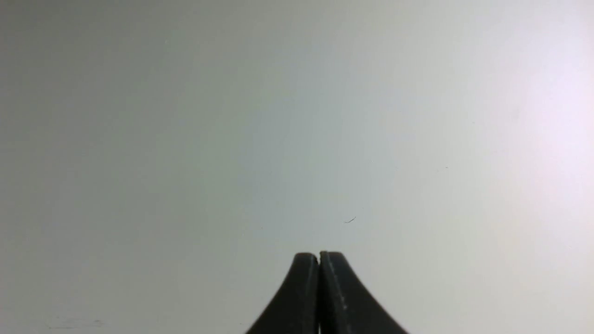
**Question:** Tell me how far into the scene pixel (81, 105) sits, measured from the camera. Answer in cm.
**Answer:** ~35.5 cm

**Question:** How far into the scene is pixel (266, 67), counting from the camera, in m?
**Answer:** ~0.370 m

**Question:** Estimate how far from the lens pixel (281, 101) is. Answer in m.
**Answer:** ~0.368 m

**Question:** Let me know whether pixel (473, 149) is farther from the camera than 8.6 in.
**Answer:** yes

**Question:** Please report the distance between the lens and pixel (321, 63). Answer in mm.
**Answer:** ~374 mm

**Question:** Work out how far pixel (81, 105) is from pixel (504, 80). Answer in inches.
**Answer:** ~14.6 in

